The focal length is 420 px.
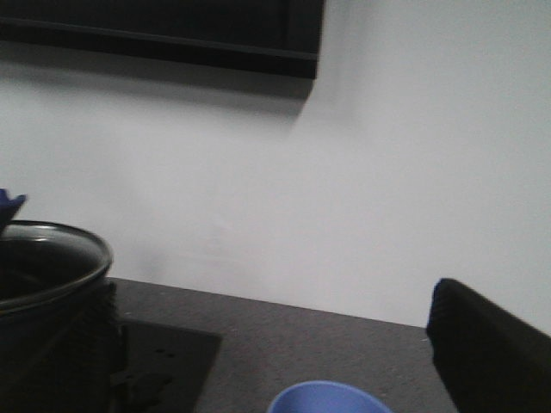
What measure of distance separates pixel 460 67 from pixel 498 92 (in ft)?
0.180

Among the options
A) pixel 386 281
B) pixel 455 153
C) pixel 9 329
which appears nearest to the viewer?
pixel 9 329

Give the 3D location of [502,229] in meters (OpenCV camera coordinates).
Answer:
(0.285, 0.041, 0.543)

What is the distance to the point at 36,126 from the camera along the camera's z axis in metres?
0.558

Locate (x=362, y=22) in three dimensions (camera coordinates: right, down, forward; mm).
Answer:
(97, -203, 492)

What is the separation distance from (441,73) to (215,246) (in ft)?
1.182

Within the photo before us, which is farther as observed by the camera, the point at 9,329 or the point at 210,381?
the point at 210,381

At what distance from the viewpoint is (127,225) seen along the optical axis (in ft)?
1.912

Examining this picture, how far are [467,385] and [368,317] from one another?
0.522 meters

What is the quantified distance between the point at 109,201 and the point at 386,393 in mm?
418

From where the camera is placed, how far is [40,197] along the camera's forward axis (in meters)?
0.583

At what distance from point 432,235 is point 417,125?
0.144 metres

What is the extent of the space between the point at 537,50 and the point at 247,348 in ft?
1.582

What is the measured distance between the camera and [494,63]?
19.61 inches

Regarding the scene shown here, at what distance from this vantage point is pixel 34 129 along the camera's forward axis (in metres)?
0.559

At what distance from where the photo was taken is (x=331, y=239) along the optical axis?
0.561m

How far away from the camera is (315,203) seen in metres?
0.549

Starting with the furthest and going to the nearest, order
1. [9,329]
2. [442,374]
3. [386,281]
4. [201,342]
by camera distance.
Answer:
[386,281] > [201,342] > [9,329] > [442,374]

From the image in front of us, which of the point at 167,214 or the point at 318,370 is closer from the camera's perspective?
the point at 318,370

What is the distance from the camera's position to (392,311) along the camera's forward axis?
0.583m

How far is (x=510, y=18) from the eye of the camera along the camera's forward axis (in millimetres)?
486

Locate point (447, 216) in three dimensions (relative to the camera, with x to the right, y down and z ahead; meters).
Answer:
(0.216, 0.024, 0.543)

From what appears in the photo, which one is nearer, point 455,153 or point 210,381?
point 210,381
